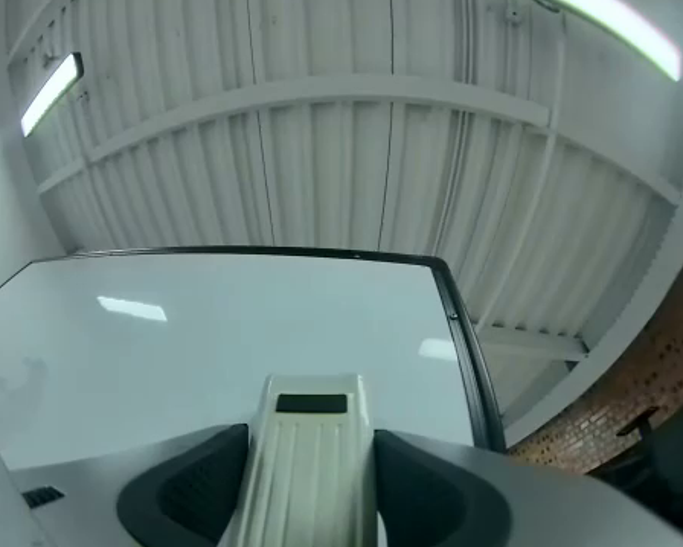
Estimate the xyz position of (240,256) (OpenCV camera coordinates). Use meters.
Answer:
(-0.127, -0.024, 0.275)

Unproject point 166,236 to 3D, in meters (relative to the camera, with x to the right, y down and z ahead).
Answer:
(-1.437, -0.360, 1.625)

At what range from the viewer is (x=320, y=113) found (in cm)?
113.1

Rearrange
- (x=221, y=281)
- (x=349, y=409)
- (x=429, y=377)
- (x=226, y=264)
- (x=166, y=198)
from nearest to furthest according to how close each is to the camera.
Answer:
(x=349, y=409) < (x=429, y=377) < (x=221, y=281) < (x=226, y=264) < (x=166, y=198)

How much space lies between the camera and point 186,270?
202 mm

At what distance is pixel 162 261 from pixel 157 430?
0.266 meters

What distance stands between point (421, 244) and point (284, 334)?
4.632 ft

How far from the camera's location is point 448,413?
0.118m

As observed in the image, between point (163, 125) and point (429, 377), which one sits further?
point (163, 125)

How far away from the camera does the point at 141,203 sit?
4.855 ft

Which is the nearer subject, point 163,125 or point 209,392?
point 209,392

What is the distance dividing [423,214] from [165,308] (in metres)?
1.383

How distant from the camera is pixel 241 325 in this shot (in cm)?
14.5

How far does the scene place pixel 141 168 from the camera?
133.3cm

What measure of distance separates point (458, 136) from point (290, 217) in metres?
1.049

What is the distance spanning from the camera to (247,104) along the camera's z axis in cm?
104.2

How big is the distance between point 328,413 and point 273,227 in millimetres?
1528

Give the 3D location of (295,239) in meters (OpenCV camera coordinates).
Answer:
(-0.306, -0.229, 1.528)

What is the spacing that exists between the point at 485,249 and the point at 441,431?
1.532m

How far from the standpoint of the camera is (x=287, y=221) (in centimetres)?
146.7

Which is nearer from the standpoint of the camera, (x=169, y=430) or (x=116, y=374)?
(x=169, y=430)

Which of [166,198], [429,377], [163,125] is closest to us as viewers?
[429,377]

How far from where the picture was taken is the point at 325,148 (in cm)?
122.4
